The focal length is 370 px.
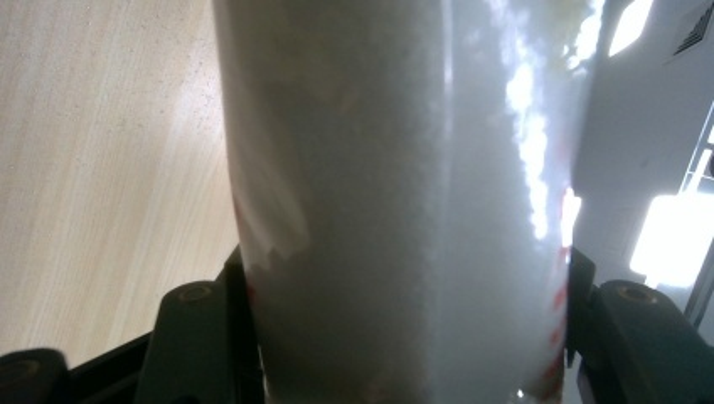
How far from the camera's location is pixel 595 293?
70 millimetres

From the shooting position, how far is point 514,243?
59 mm

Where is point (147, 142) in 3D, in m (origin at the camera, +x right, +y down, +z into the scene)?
(-0.118, -0.034, 0.206)

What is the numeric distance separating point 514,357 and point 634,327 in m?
0.020

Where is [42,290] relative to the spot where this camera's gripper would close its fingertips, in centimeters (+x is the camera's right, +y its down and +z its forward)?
(-15.6, 3.5, 5.9)

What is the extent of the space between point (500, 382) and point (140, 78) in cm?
20.6

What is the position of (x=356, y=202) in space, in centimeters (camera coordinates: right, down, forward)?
(0.0, 0.0, 5.5)

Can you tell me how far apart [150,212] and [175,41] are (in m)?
0.104

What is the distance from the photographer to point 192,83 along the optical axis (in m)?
0.227

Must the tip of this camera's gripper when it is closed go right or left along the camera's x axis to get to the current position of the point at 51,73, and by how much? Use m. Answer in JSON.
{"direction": "left", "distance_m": 0.128}

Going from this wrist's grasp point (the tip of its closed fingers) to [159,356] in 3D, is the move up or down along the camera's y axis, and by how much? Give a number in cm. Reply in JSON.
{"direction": "down", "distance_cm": 1.8}

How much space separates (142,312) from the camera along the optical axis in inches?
10.05

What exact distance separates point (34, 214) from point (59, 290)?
0.047 meters

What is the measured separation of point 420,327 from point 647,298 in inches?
1.82

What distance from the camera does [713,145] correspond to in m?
1.443

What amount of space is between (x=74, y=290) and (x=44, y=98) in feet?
0.334

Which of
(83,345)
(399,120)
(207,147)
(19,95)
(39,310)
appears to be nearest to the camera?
(399,120)

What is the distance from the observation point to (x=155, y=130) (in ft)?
0.687

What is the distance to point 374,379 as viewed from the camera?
0.061 m

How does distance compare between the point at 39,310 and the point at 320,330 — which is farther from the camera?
the point at 39,310

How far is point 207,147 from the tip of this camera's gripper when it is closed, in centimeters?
20.1

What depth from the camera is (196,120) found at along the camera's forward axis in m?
0.243

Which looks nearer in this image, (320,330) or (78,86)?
(320,330)

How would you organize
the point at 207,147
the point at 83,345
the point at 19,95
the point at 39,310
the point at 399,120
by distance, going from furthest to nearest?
the point at 207,147 → the point at 83,345 → the point at 39,310 → the point at 19,95 → the point at 399,120

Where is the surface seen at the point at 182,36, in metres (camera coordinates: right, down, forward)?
(-0.098, -0.093, 0.205)

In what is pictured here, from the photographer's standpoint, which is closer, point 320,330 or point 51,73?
point 320,330

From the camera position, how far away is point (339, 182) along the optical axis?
0.054 m
